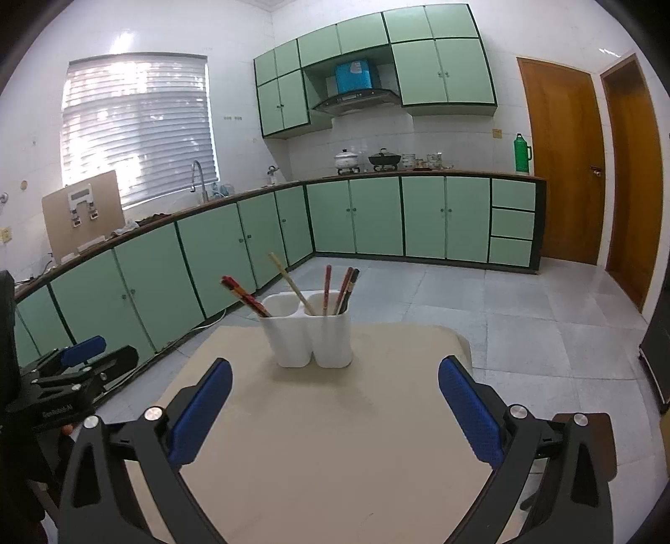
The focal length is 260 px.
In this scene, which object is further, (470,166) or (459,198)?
(470,166)

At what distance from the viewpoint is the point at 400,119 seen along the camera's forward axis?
2149mm

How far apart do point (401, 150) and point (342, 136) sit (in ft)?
2.264

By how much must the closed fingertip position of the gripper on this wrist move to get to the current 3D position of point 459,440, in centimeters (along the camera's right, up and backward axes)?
(16.7, -17.5, -14.3)

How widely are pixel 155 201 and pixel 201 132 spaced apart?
0.789 meters

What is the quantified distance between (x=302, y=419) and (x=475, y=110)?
2456 millimetres

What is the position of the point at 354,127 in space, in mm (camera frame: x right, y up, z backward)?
(206, 1697, -2407)

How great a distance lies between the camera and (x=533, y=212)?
1483 mm

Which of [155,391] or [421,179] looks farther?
[421,179]

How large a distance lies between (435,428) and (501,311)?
4.479ft

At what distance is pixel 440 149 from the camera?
211.0cm

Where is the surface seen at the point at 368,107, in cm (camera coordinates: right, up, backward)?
(34.2, 182.1, -216.8)

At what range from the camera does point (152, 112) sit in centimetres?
134.0

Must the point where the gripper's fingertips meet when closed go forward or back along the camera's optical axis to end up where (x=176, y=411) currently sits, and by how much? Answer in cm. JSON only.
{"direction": "back", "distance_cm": 5.5}

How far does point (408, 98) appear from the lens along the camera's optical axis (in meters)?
1.651

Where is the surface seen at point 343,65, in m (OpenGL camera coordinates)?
(0.077, 2.163, -1.848)

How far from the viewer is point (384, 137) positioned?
2312mm

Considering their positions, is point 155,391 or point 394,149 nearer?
point 155,391

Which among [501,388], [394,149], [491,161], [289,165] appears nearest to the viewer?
[501,388]

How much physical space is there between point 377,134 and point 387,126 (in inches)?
5.51

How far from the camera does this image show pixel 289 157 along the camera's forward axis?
292.1cm

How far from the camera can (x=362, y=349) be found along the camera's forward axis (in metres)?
0.490

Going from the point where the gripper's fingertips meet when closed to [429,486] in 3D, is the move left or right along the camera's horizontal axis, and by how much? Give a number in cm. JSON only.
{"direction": "right", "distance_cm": 11.2}

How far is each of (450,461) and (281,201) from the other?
2210mm

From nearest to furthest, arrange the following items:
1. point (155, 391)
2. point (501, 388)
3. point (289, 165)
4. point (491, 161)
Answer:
point (501, 388) < point (155, 391) < point (491, 161) < point (289, 165)

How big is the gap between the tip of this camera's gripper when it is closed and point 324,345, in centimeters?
30.4

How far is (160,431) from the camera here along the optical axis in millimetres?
62
